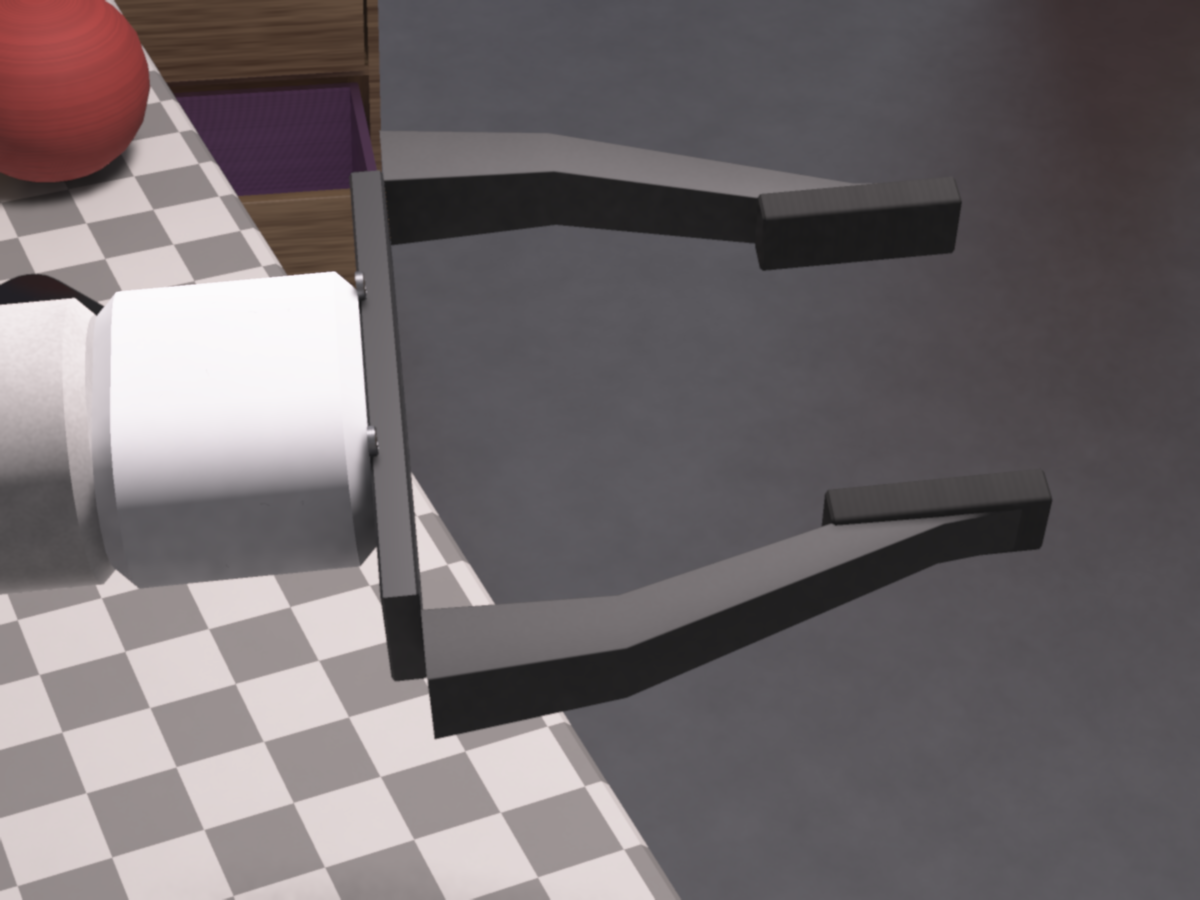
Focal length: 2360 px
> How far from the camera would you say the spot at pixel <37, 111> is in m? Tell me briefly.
The depth is 0.71 m.
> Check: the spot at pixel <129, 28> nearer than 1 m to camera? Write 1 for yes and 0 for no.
1
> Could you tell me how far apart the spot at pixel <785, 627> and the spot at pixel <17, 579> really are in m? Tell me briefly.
0.12 m or so.
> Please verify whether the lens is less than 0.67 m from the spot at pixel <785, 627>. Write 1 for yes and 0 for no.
1
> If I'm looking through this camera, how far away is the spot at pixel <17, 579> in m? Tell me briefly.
It's roughly 0.38 m from the lens.
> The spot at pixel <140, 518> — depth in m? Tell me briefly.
0.37 m or so.
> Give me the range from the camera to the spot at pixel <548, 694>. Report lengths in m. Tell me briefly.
Looks like 0.36 m.
